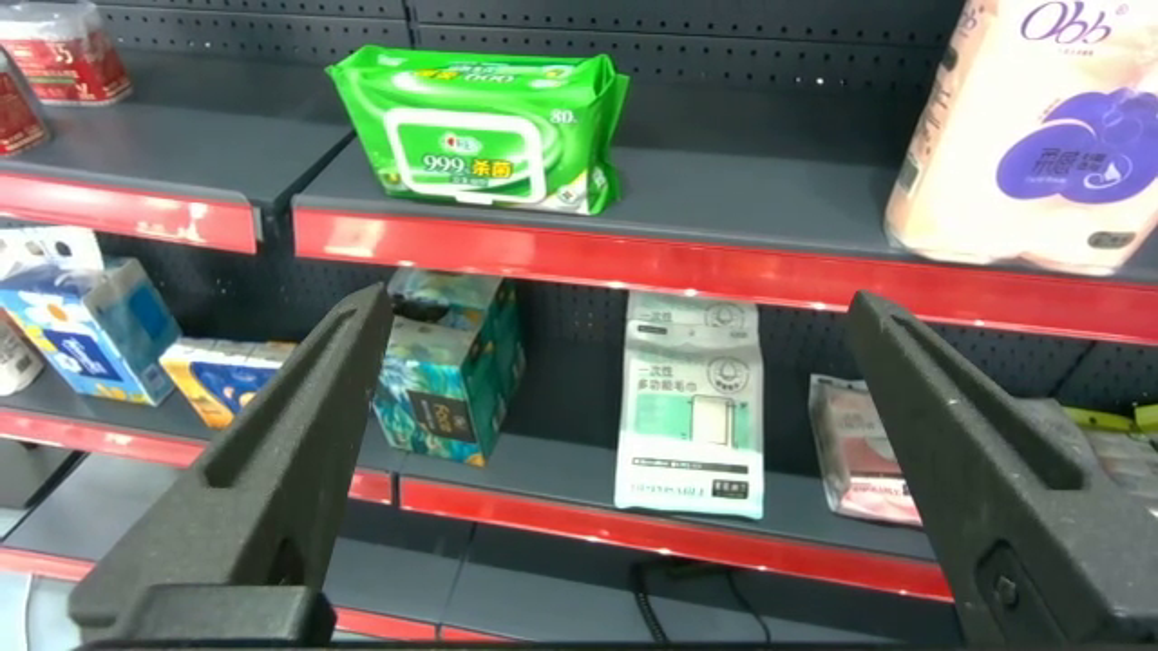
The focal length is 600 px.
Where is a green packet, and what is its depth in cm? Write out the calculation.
Pixel: (484, 127)
Edge pixels: (353, 123), (611, 135)
Size in pixels = √((611 − 353)² + (135 − 123)²) = 258 px
Physical size ≈ 17.9 cm
Depth = focal length × physical size / size in pixels = 600 × 17.9 / 258 = 41.6 cm
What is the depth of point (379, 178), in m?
0.45
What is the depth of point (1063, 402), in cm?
78.7
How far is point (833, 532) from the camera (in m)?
0.67
